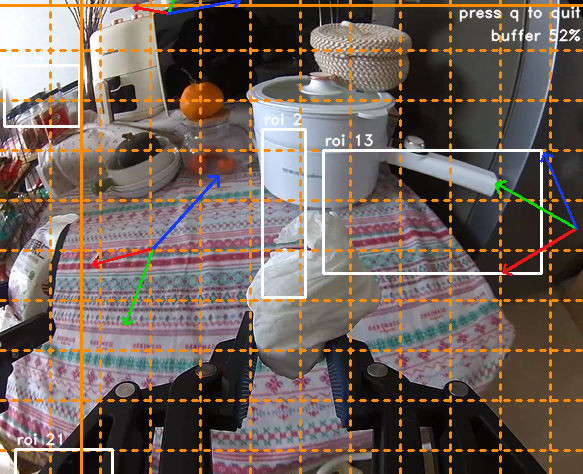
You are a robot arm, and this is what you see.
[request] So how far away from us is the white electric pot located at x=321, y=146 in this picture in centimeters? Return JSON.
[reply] {"answer_cm": 35.3}
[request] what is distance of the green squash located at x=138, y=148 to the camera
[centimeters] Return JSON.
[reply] {"answer_cm": 45.5}
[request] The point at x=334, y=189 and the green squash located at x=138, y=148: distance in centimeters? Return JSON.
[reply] {"answer_cm": 38.7}
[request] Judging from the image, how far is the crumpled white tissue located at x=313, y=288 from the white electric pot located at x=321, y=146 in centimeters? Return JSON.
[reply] {"answer_cm": 31.0}
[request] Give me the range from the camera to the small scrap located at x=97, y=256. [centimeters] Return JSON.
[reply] {"answer_cm": 37.5}
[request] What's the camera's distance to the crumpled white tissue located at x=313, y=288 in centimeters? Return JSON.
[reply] {"answer_cm": 8.3}
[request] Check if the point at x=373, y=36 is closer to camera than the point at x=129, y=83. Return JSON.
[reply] {"answer": true}
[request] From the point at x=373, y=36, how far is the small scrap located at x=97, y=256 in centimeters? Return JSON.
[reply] {"answer_cm": 56.7}
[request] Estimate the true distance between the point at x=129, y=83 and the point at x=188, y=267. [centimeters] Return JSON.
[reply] {"answer_cm": 52.8}
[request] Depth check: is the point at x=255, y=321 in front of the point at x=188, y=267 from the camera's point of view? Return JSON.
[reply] {"answer": true}
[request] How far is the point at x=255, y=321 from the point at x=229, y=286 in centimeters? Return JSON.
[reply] {"answer_cm": 27.4}
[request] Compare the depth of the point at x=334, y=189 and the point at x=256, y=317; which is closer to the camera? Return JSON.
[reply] {"answer": "point at x=256, y=317"}
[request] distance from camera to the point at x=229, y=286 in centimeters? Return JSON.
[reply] {"answer_cm": 34.8}
